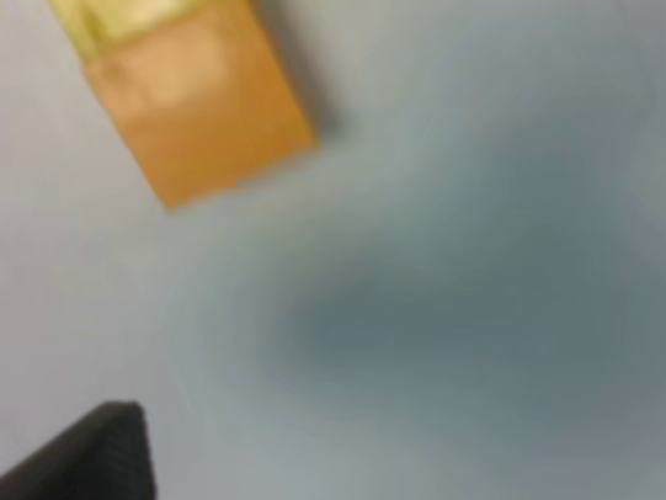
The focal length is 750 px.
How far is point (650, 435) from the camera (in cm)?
24.8
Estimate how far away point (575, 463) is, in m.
0.247
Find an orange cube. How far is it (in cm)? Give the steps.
Location: (198, 97)
Edges: (162, 27), (238, 182)
Span in pixels = sqrt((238 - 162)**2 + (182 - 27)**2) = 173 px
Actual span ~ 3.9 cm
Depth = focal length * actual span / span in pixels = 750 * 3.9 / 173 = 16.9 cm
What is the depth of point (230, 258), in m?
0.216
